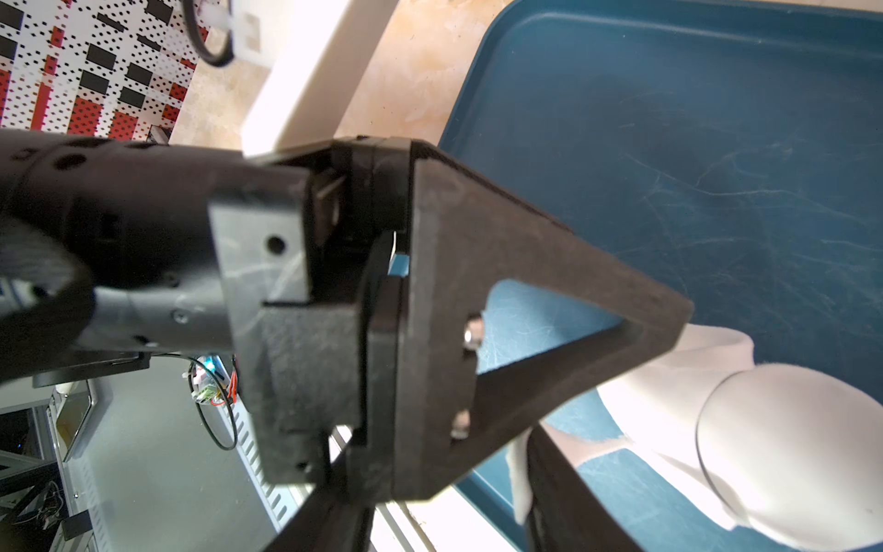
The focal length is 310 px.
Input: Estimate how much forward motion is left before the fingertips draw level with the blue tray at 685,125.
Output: 10.3 cm more.
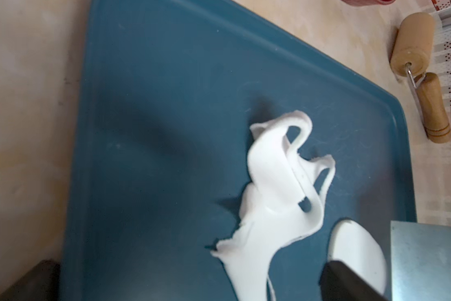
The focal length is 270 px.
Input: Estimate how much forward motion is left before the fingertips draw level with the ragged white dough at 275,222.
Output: 5.4 cm more.
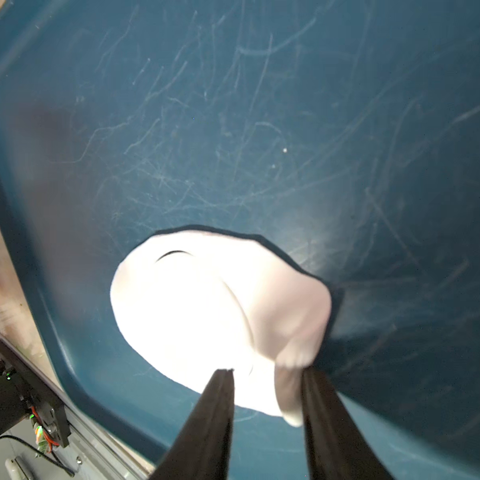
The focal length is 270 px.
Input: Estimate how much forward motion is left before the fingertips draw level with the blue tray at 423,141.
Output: 0.8 cm more.
